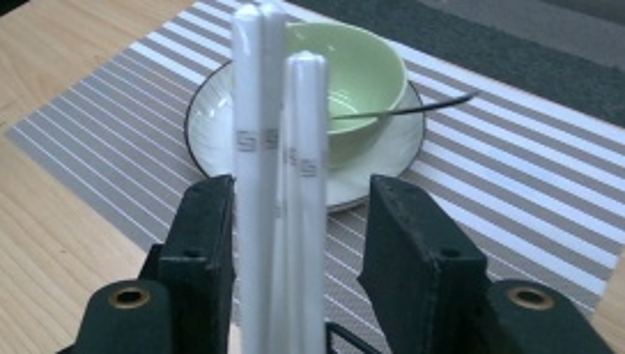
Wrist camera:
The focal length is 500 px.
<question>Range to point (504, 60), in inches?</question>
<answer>It's roughly 54.2 inches from the lens.</answer>
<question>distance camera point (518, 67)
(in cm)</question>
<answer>Looks like 135.7 centimetres.</answer>
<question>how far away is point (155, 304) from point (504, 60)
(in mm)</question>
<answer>It's about 1447 millimetres.</answer>
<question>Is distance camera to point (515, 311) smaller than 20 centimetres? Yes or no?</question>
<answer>Yes</answer>
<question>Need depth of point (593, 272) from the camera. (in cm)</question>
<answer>33.2 centimetres, roughly.</answer>
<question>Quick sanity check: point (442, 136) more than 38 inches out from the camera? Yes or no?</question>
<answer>No</answer>
